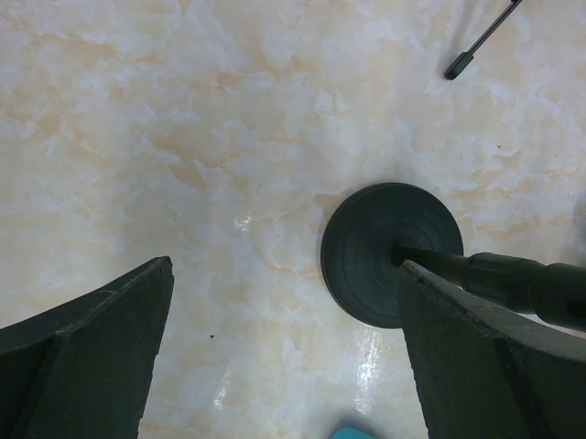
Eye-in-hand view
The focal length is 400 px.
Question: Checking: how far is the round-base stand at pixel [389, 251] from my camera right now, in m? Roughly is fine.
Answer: 0.29 metres.

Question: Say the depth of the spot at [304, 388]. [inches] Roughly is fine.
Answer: 12 inches.

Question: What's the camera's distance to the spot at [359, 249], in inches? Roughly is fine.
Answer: 11 inches.

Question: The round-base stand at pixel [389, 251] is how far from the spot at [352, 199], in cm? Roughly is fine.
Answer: 5 centimetres.

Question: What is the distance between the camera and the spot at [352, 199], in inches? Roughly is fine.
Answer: 11 inches.

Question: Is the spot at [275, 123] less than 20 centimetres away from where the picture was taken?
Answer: Nope.

